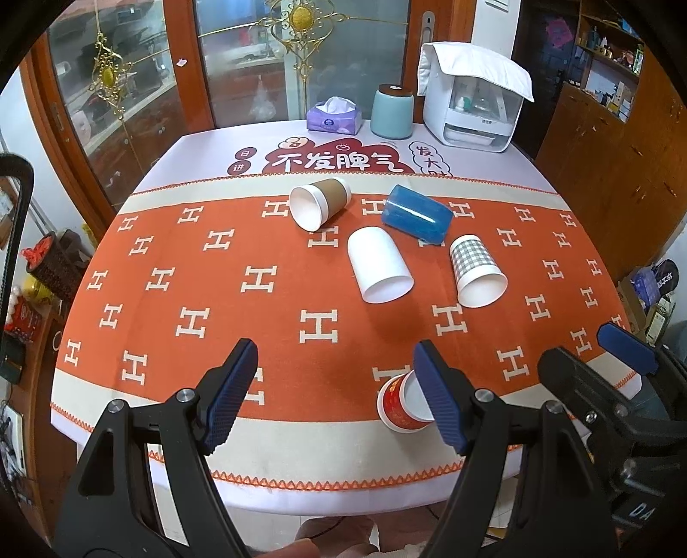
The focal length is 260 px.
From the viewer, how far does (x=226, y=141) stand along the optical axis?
0.635 meters

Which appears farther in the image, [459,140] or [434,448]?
[459,140]

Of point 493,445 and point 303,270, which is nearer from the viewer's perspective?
point 493,445

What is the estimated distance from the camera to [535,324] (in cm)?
32.5

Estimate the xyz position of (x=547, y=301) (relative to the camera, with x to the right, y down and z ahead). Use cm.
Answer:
(36.2, 5.3, 34.9)

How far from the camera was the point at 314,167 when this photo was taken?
0.540 m

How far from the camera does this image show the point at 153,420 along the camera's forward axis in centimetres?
6.3

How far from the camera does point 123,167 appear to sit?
1.083m

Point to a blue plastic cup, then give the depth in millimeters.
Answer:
(417, 215), 386 millimeters

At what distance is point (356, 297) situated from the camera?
13.97 inches

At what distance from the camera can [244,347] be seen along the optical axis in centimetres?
10.9

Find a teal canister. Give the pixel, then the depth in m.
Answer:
(392,112), 0.573 m

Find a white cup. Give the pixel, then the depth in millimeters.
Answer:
(378, 266), 315 millimeters

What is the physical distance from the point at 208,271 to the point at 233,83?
2.086 ft

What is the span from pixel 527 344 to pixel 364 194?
386mm

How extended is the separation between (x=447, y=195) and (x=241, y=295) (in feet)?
1.419

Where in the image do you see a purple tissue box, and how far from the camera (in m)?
(333, 120), 0.615 m

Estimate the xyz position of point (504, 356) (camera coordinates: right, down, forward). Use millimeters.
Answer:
(231, 118, 300)

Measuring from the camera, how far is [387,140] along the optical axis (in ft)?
2.086

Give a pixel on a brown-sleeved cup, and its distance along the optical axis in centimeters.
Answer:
(318, 202), 37.3 centimeters

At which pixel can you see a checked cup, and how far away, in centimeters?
[477, 271], 30.5 centimeters

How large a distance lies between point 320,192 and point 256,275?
15.4 centimetres

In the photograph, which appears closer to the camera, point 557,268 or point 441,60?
point 557,268
